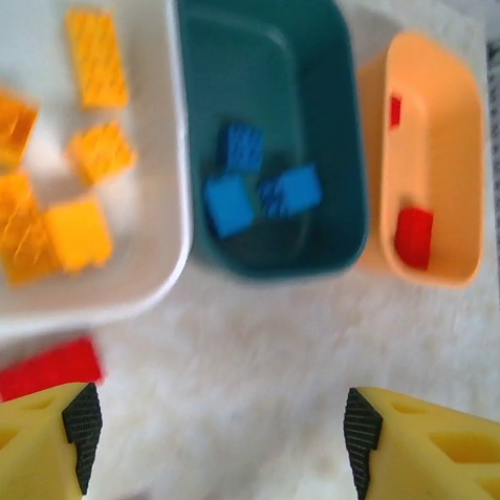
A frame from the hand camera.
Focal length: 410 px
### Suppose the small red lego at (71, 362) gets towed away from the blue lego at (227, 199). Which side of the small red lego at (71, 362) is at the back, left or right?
right

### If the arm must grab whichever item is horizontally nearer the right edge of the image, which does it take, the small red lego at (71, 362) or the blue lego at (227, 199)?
the blue lego

